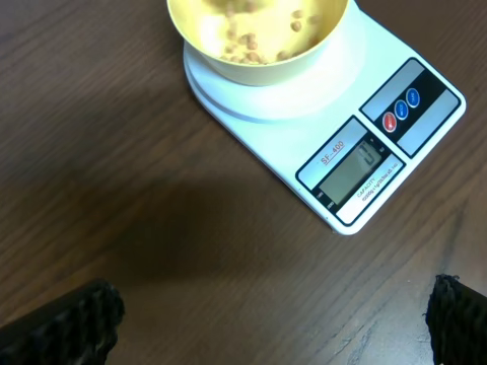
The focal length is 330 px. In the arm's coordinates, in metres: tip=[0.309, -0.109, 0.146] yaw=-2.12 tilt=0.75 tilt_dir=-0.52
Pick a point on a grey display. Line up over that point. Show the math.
Grey display: pixel (361, 169)
Going straight down, the gripper lands at: (279, 289)
Offset right in the image ≈ 0.060 m
Offset up in the image ≈ 0.085 m
Image right, in the arm's axes = (cos(yaw), sin(yaw)) = (cos(-2.12), sin(-2.12)) = (-0.522, -0.853)
Image up, in the arm's axes = (-sin(yaw), cos(yaw)) = (0.853, -0.522)
Move = offset right × image right + offset up × image up = 0.060 × (-0.522, -0.853) + 0.085 × (0.853, -0.522) = (0.041, -0.096) m
Target = tip + move = (0.309, -0.109) + (0.041, -0.096) = (0.350, -0.205) m
Length of the move = √(0.041² + (-0.096)²) = 0.104 m
Lined up to begin with (within 0.02 m)? 0.104 ≥ 0.02, so no
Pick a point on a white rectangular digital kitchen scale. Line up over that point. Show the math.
White rectangular digital kitchen scale: pixel (289, 121)
Going straight down, the gripper lands at: (279, 289)
Offset right in the image ≈ 0.006 m
Offset up in the image ≈ 0.120 m
Image right, in the arm's axes = (cos(yaw), sin(yaw)) = (cos(-2.12), sin(-2.12)) = (-0.522, -0.853)
Image up, in the arm's axes = (-sin(yaw), cos(yaw)) = (0.853, -0.522)
Move = offset right × image right + offset up × image up = 0.006 × (-0.522, -0.853) + 0.120 × (0.853, -0.522) = (0.099, -0.068) m
Target = tip + move = (0.309, -0.109) + (0.099, -0.068) = (0.408, -0.177) m
Length of the move = √(0.099² + (-0.068)²) = 0.120 m
Lined up to begin with (within 0.02 m)? 0.120 ≥ 0.02, so no
